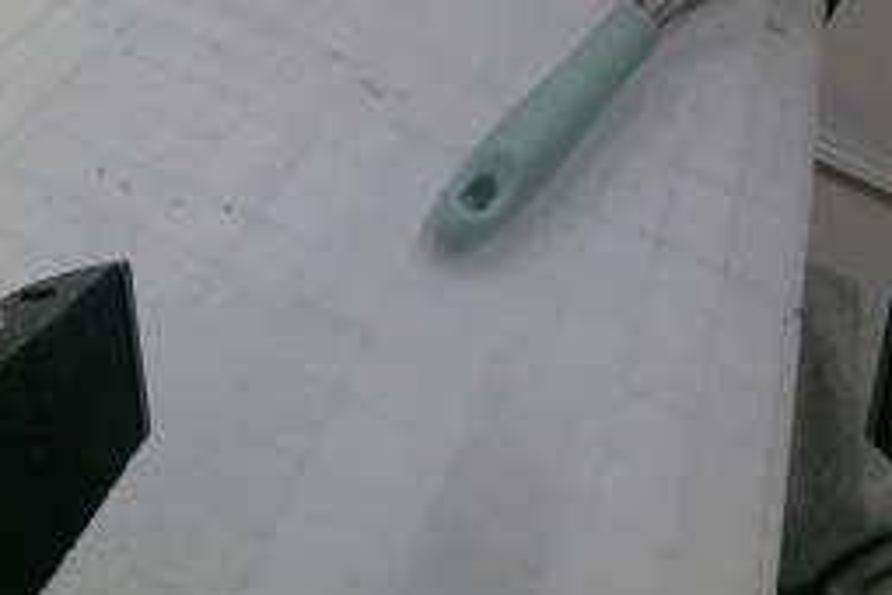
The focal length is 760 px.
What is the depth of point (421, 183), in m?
0.251
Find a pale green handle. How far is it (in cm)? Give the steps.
Location: (515, 159)
Edges: (520, 102), (569, 151)
Size in the image = √((569 - 520)² + (151 - 102)²) = 69 px
Real size ≈ 2.3 cm
Distance = focal length · real size / size in the image = 760 · 2.3 / 69 = 25.3 cm
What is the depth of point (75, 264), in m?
0.208
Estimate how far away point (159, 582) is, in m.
0.167
